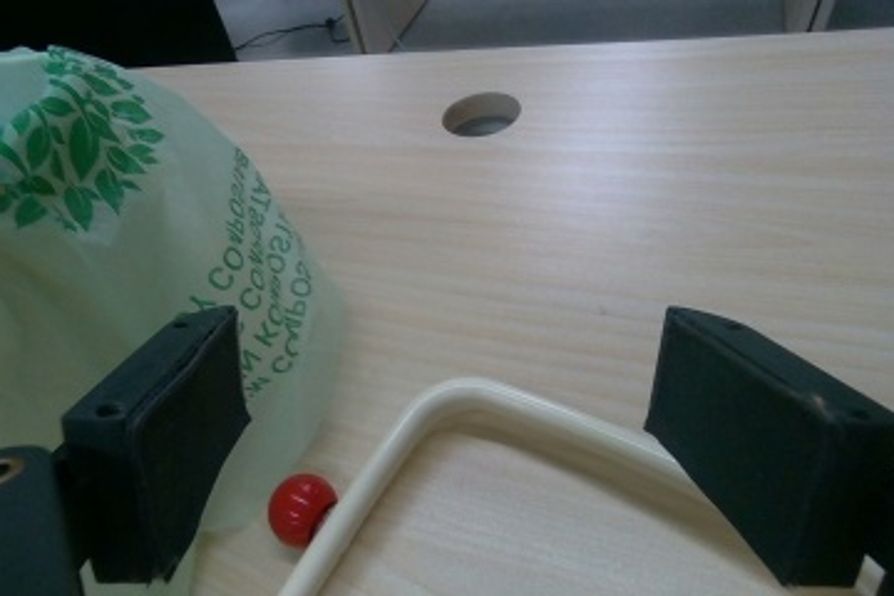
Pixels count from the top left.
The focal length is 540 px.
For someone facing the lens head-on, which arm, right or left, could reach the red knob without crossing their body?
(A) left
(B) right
(B) right
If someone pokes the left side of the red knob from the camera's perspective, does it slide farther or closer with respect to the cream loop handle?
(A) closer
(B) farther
(A) closer
